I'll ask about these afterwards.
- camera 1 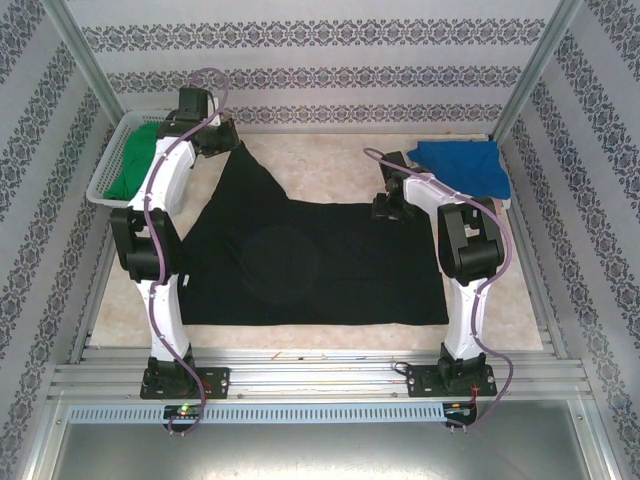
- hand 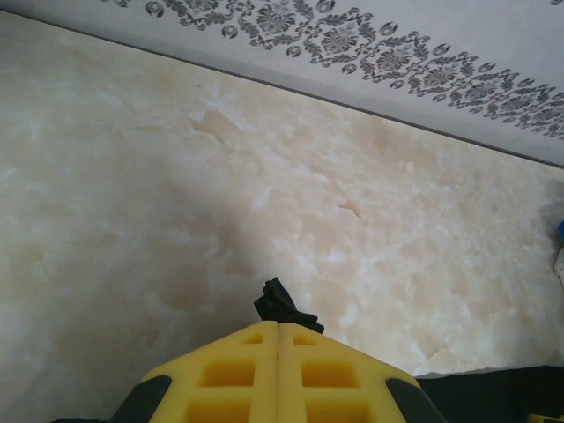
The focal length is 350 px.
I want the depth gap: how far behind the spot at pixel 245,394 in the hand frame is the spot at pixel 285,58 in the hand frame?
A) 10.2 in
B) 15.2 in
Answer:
A) 10.2 in
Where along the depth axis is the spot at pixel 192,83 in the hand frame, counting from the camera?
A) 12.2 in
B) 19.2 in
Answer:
A) 12.2 in
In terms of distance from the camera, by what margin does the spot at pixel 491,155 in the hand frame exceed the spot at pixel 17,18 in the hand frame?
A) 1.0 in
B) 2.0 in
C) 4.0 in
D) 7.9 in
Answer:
D) 7.9 in
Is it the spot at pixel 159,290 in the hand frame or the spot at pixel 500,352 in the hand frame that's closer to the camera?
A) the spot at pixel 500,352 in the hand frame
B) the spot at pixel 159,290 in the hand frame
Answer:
B) the spot at pixel 159,290 in the hand frame
